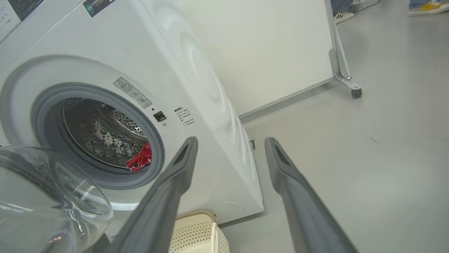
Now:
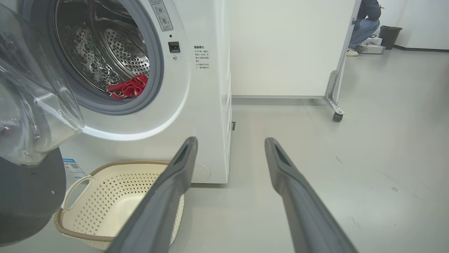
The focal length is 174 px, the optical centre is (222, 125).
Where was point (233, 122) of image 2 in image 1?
[252, 140]
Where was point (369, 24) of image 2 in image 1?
out of view
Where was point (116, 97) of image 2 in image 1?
[136, 170]
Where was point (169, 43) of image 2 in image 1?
[155, 115]
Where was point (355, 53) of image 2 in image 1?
[351, 14]
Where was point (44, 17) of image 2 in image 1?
[58, 132]
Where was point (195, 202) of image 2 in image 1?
[239, 239]
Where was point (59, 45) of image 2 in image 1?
[78, 146]
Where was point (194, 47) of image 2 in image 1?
[174, 111]
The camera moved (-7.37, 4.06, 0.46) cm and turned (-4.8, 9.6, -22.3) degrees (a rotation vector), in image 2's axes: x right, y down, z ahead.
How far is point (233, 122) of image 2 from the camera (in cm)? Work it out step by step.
Match in image 1: (252, 140)
Lens distortion: small
Without the rotation = (252, 140) rotated by (4.8, -9.6, 22.3) degrees = (218, 130)
Parallax in x = 218 - 233 = -15 px
Pixels from centre = 218 - 222 = -4 px
Depth = (focal length · move right - pixels from centre · move ahead) / parallax = (174 · (-7.37) - (-4) · 0.46) / (-15) = (-1282.38 - (-1.84)) / (-15) = -1280.54 / (-15) = 85.4 cm
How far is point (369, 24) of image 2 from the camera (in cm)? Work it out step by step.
Match in image 1: out of view, so can't triangulate
Depth by eye ≈ 172.3 cm
